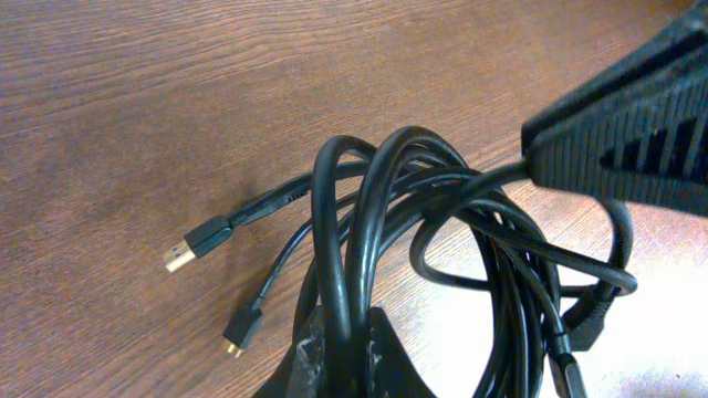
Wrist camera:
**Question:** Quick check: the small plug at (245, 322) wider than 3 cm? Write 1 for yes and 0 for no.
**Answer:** 0

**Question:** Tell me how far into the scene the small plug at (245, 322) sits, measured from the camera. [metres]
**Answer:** Somewhere near 0.206 m.

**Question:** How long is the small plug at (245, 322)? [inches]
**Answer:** Best guess, 1.1 in.

